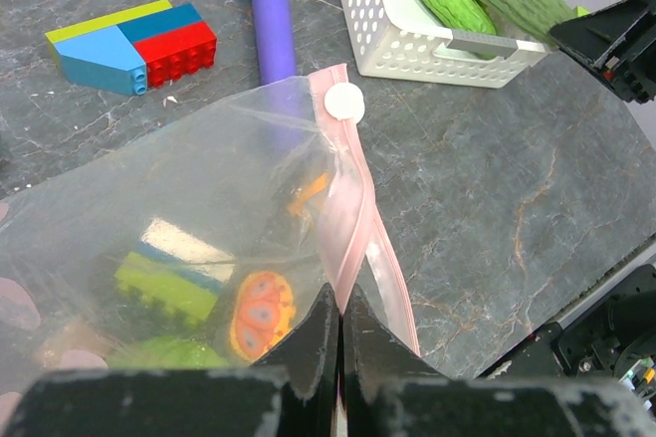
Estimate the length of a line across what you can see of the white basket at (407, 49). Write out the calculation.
Real size ≈ 20.3 cm
Edge pixels: (349, 33), (547, 53)
Size in pixels = √((547 − 349)² + (53 − 33)²) = 199 px
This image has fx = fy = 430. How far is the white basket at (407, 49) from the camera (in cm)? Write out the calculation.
Depth = focal length × real size ÷ size in pixels = 430 × 20.3 ÷ 199 = 43.9 cm
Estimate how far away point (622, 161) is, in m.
0.57
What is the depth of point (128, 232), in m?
0.30
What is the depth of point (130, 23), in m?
0.33
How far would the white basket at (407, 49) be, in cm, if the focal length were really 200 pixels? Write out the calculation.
Depth = focal length × real size ÷ size in pixels = 200 × 20.3 ÷ 199 = 20.4 cm
